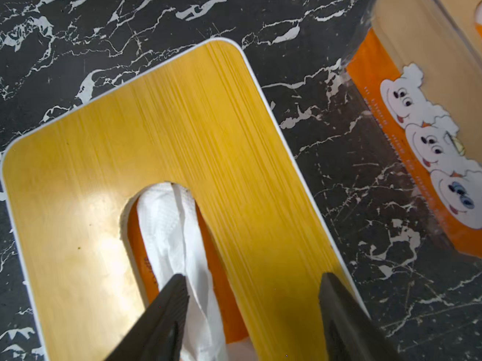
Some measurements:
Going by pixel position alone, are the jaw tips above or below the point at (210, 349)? above
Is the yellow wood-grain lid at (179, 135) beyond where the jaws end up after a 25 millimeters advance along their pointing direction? yes
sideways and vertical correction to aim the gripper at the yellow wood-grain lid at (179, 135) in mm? 36 millimeters to the left / 40 millimeters up
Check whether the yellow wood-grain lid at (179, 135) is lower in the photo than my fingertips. no
